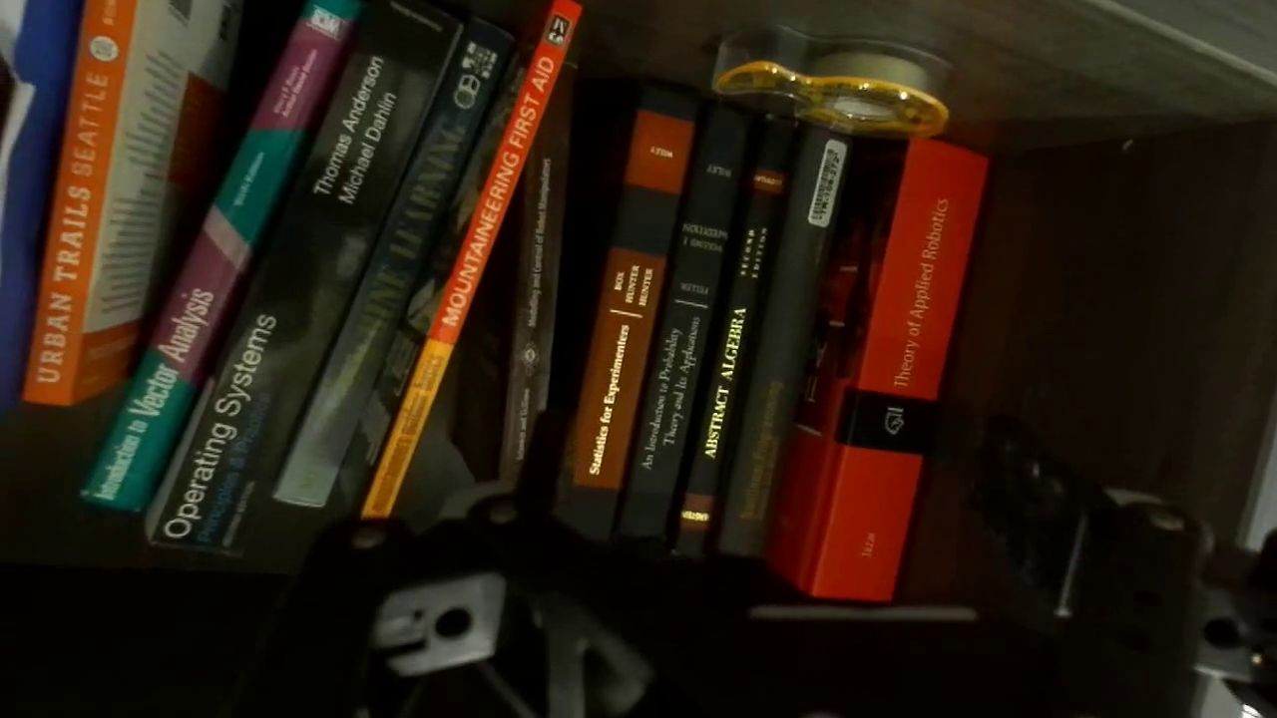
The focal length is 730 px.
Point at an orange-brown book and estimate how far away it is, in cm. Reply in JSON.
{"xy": [592, 482], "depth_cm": 36.8}
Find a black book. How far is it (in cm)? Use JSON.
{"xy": [232, 452], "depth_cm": 29.9}
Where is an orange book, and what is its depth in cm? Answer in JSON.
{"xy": [383, 477], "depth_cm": 27.0}
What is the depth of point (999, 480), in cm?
15.0
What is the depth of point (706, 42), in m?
0.29
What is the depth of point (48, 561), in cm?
45.0
